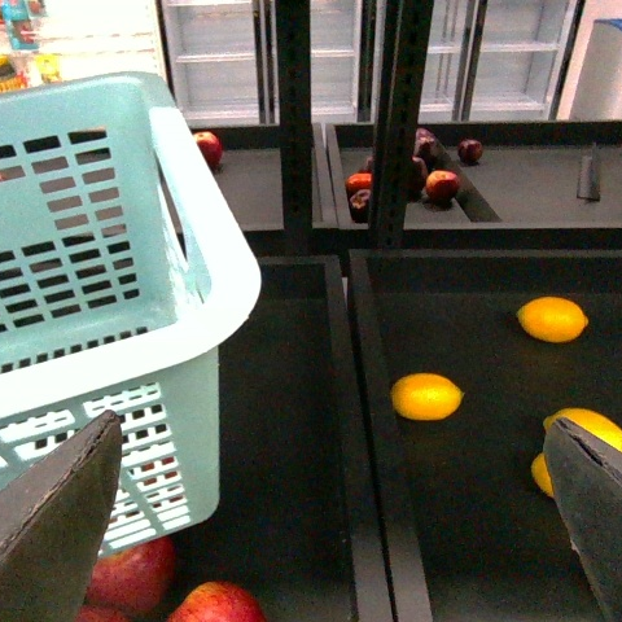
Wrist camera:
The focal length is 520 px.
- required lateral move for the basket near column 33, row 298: Left
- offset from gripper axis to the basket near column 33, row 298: 22.0 cm to the left and 12.8 cm down
